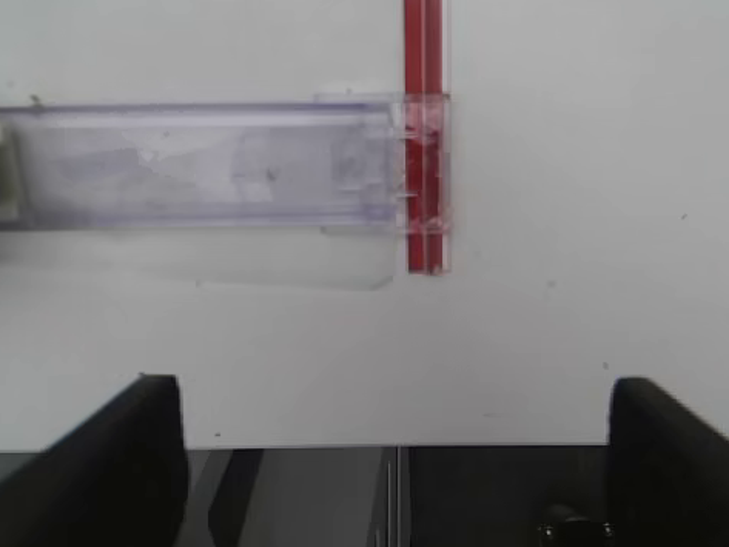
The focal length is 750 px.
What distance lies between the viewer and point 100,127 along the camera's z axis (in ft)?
0.679

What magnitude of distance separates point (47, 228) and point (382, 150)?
9.7 cm

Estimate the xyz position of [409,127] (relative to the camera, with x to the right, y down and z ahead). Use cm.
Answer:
(1.2, -4.0, 20.3)

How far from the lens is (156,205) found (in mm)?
213

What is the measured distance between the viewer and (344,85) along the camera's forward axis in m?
0.201

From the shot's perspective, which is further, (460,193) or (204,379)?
(204,379)

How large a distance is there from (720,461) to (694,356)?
0.472 feet

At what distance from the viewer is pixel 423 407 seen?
23.1cm

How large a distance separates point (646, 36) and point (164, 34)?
0.128 meters

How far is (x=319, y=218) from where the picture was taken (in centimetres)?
21.3

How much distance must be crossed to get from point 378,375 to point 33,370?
0.337 feet

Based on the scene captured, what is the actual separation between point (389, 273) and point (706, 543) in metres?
0.138

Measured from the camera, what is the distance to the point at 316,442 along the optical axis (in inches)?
9.35

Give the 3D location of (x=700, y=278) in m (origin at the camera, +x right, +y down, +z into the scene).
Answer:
(0.097, 0.001, 0.214)

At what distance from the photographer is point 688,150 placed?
0.203 metres

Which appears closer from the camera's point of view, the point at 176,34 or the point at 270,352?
the point at 176,34

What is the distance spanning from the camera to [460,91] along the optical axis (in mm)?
200

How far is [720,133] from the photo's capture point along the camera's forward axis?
0.201 metres

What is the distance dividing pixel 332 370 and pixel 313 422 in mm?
19

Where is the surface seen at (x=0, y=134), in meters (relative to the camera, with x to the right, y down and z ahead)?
(-0.096, -0.037, 0.203)

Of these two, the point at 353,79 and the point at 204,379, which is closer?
the point at 353,79
